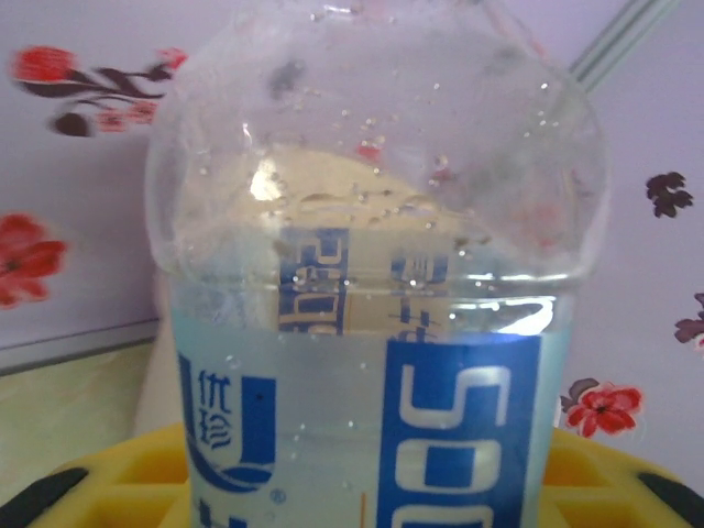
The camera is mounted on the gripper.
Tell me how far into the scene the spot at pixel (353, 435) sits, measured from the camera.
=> 3.6 cm
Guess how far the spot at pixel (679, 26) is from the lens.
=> 50.9 cm
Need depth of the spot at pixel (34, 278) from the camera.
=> 38.0 cm
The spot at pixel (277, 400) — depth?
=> 3.7 cm
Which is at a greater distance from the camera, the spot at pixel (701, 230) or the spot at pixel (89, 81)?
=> The spot at pixel (701, 230)
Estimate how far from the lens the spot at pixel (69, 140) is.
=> 30.1 cm
